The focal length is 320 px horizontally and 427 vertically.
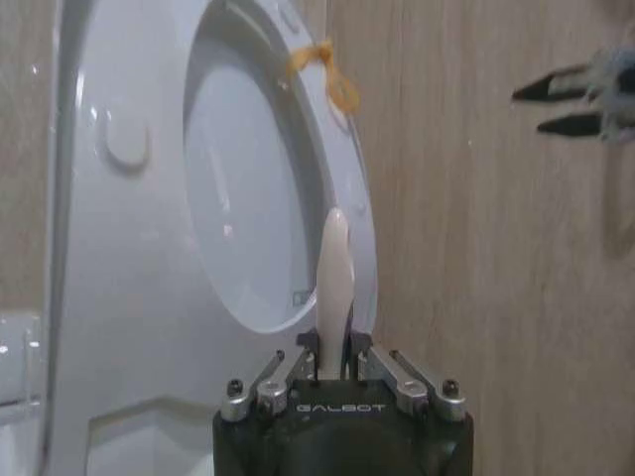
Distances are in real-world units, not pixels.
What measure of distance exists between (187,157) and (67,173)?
15.3cm

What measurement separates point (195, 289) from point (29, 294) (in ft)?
1.155

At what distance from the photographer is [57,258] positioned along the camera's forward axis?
0.649 feet

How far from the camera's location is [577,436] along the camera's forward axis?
21.30 inches

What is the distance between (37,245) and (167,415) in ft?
1.218

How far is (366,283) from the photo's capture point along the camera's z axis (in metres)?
0.431

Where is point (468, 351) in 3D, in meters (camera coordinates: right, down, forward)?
(0.312, 0.170, 0.665)

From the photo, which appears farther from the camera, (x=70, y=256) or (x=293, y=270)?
(x=293, y=270)

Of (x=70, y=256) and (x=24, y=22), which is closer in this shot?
(x=70, y=256)

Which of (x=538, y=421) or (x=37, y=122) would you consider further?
(x=538, y=421)

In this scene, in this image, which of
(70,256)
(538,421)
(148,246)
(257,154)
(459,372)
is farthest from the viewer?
(459,372)

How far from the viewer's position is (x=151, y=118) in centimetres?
26.7

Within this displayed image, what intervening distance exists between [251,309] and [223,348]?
11.7 centimetres

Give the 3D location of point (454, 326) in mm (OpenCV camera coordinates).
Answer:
(291, 135, 685)

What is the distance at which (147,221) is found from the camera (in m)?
0.242

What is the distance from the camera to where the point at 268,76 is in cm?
45.2

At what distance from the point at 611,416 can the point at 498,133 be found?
1.346 feet

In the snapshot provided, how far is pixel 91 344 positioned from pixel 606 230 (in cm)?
70.1

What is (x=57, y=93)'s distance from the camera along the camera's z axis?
0.224 metres

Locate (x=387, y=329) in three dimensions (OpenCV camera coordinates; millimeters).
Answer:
(169, 161, 792)

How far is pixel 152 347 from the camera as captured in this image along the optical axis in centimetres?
23.2

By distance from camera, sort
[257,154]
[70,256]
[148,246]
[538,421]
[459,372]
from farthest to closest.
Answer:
[459,372]
[538,421]
[257,154]
[148,246]
[70,256]

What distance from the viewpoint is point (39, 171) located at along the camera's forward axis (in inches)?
18.27
